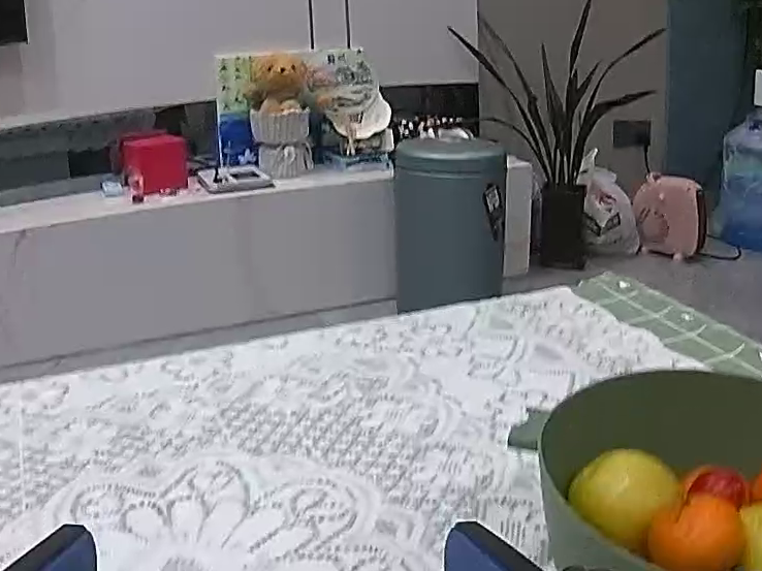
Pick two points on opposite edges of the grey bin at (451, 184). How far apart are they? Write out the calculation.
Actual span ~ 24.2 cm
Edge pixels: (395, 225), (504, 225)
Span in pixels = 504 - 395 = 109 px
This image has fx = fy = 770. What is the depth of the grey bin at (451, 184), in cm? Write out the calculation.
Distance = focal length * actual span / span in pixels = 770 * 24.2 / 109 = 171.0 cm
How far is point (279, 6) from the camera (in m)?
1.793
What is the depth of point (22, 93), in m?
1.689
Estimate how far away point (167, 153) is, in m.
1.722
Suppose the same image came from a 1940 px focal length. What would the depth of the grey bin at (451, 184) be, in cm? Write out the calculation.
Distance = focal length * actual span / span in pixels = 1940 * 24.2 / 109 = 430.7 cm
